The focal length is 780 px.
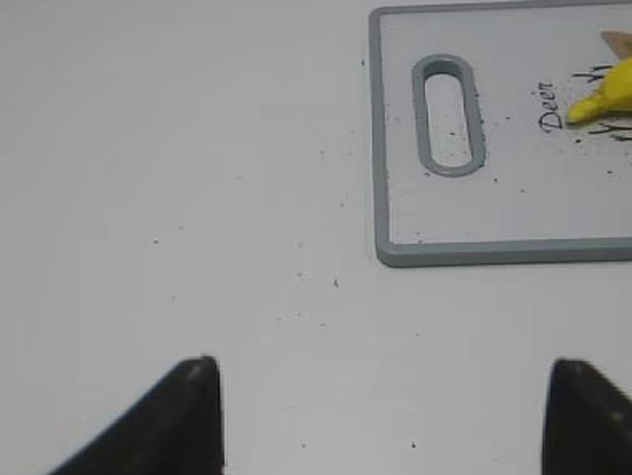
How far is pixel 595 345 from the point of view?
0.382 meters

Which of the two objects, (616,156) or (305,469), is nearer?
(305,469)

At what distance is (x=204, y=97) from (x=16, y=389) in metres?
0.220

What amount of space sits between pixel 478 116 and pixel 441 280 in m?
0.125

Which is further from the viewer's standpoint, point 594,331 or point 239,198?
point 239,198

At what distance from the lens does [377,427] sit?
0.366m

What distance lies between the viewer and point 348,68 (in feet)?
1.737

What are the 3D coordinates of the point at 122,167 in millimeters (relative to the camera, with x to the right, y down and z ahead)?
(-117, -43, 488)

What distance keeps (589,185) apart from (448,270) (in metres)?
0.099

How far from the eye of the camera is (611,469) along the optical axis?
104mm

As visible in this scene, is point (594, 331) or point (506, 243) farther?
point (506, 243)

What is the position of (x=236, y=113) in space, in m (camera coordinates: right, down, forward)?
(-0.051, -0.081, 0.511)

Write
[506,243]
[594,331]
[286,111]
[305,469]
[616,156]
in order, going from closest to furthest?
[305,469]
[594,331]
[506,243]
[616,156]
[286,111]

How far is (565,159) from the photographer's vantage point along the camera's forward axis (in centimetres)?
45.3

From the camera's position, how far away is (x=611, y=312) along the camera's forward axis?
39.2 centimetres

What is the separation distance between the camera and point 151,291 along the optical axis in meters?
0.426

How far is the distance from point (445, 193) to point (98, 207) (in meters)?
0.201

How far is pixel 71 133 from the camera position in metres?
0.511

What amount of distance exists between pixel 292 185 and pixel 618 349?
202 mm

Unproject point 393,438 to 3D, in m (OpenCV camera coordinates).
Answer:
(0.036, 0.092, 0.361)

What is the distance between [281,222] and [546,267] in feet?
0.488

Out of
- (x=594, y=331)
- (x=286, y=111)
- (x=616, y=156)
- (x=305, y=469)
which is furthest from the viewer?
(x=286, y=111)

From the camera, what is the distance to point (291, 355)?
39.4 cm
